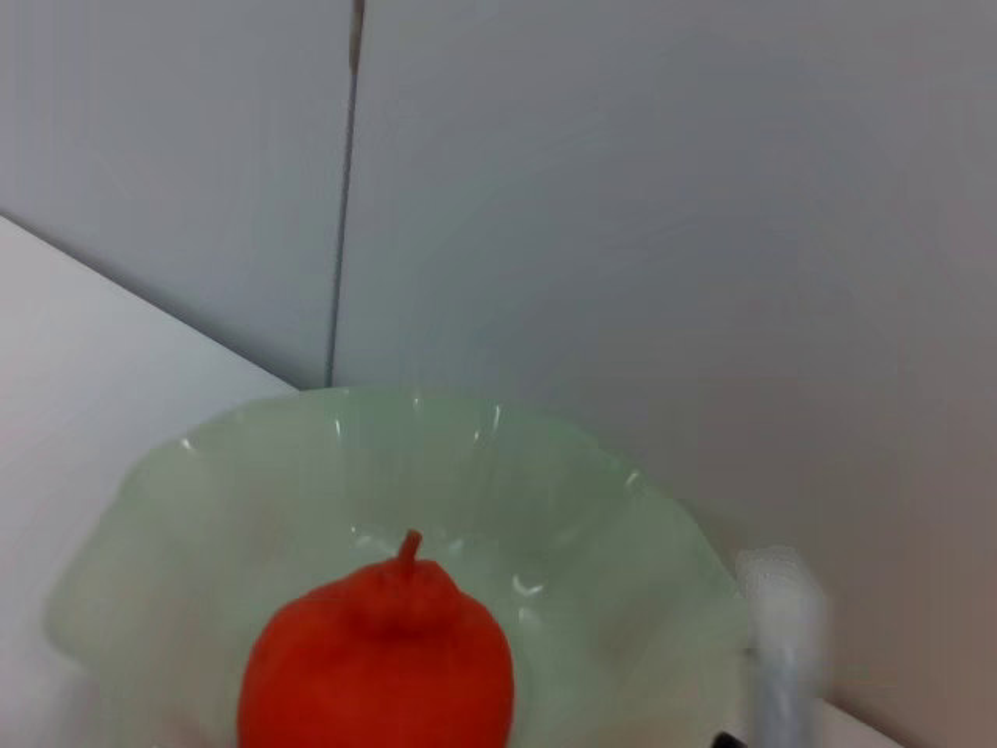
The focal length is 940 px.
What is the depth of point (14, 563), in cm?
35.0
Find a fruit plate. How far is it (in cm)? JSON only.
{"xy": [600, 532], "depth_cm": 36.7}
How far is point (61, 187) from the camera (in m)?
0.544
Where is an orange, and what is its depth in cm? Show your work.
Pixel: (376, 659)
Edges: (257, 639), (505, 639)
Apparent size = 505 - 257 = 248 px
True size: about 7.4 cm
Depth = focal length * true size / apparent size = 940 * 7.4 / 248 = 28.0 cm
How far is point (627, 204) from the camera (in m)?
0.350
